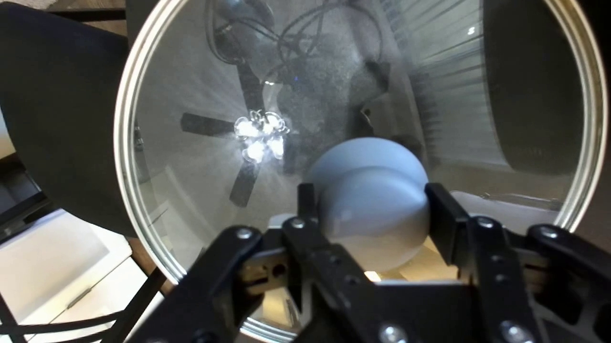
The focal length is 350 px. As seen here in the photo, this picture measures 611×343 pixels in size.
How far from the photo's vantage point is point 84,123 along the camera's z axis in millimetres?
645

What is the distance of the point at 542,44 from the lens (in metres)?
0.199

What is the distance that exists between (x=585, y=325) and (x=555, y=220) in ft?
0.481

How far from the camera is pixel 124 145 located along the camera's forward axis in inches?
7.98

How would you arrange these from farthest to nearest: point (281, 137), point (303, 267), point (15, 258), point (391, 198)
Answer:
point (15, 258) → point (281, 137) → point (391, 198) → point (303, 267)

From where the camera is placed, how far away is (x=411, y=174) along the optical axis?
0.165 m

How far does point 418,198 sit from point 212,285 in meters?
0.098

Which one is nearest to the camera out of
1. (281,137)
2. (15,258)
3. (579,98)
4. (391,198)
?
(391,198)

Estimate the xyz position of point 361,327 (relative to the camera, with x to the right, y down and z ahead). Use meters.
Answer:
(0.011, 0.031, 0.071)

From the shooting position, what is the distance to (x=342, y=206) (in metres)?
0.155

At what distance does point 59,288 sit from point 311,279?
5.017 feet

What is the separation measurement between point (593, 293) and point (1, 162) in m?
1.497

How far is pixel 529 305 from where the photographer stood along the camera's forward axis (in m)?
0.077

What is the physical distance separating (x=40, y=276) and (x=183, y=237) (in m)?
1.343

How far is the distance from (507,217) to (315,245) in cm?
18.8

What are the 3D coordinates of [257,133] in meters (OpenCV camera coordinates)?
(-0.037, -0.030, 0.261)

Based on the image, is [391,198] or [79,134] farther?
[79,134]

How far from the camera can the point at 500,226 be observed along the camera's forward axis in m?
0.124

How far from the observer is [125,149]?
203 mm

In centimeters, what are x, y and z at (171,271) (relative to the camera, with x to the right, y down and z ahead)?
(-8.7, 6.4, 22.5)

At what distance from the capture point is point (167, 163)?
0.775 ft

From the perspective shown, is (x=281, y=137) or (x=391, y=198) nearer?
(x=391, y=198)

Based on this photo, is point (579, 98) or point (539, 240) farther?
point (579, 98)
